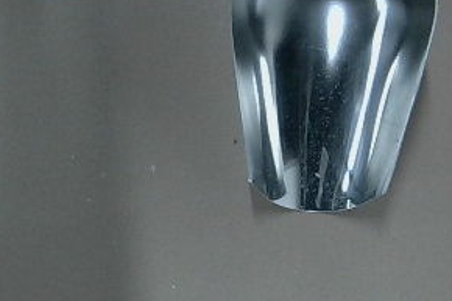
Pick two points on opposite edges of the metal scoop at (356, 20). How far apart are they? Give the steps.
Actual span ≈ 9.4 cm
Opposite edges: (233, 20), (435, 20)
Span in pixels = 435 - 233 = 202 px
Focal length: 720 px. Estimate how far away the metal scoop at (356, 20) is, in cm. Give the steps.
Distance = focal length × actual span / span in pixels = 720 × 9.4 / 202 = 33.5 cm
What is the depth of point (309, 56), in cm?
34.5
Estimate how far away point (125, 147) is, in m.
0.381
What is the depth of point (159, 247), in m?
0.379
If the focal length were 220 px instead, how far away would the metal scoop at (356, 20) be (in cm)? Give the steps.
Distance = focal length × actual span / span in pixels = 220 × 9.4 / 202 = 10.2 cm
